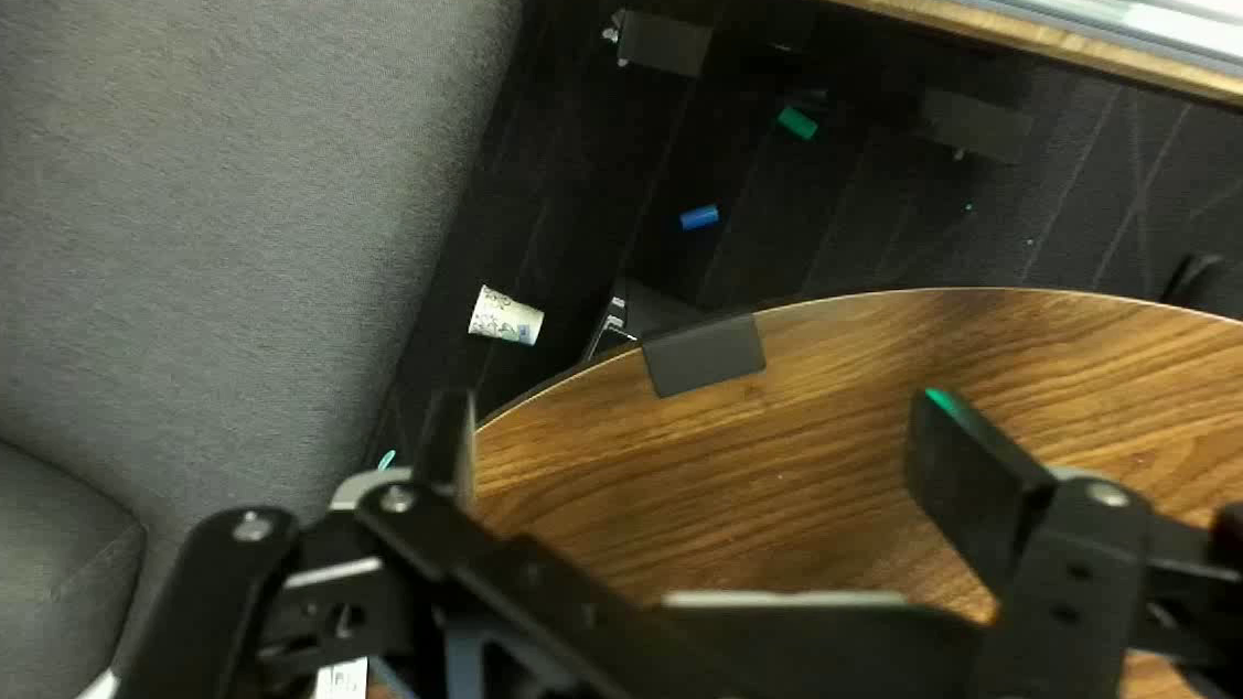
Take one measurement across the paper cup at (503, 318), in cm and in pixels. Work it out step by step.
Real size ≈ 9.8 cm
Opposite edges: (475, 308), (538, 330)
Size in the image = √((538 − 475)² + (330 − 308)²) = 67 px
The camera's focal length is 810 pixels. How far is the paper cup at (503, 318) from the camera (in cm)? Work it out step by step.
Distance from the camera = focal length × real size / size in the image = 810 × 9.8 / 67 = 118.5 cm
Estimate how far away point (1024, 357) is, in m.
0.348
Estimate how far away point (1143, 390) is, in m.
0.345
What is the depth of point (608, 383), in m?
0.369
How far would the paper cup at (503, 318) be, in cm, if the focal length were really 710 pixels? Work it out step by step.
Distance from the camera = focal length × real size / size in the image = 710 × 9.8 / 67 = 103.9 cm
